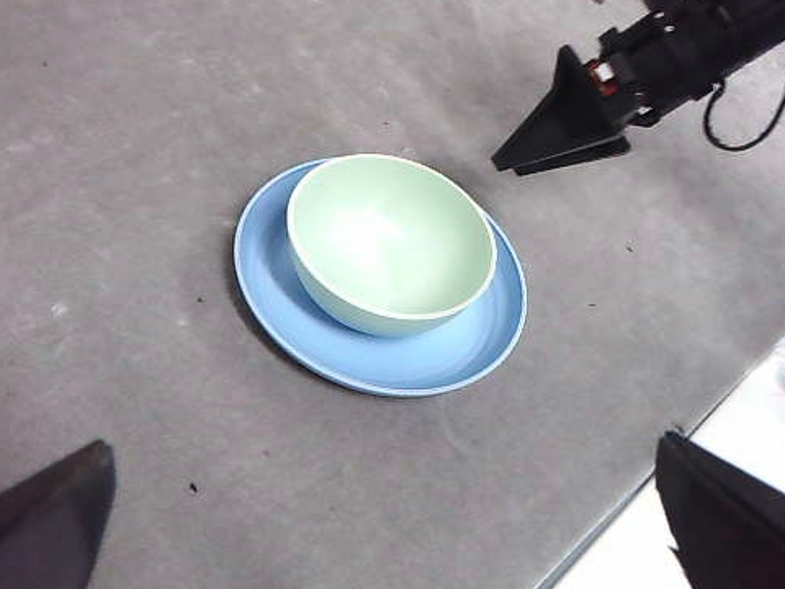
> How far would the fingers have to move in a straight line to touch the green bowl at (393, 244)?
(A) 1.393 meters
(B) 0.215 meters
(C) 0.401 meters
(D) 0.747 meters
C
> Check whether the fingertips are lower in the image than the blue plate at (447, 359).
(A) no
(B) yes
B
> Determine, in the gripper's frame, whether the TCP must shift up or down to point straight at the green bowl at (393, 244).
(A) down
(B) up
A
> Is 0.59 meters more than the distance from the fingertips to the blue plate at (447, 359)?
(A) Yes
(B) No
A
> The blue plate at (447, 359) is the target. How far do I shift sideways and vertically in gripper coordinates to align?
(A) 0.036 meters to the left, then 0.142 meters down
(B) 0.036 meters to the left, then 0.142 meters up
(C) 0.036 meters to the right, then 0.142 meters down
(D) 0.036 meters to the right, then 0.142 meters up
C
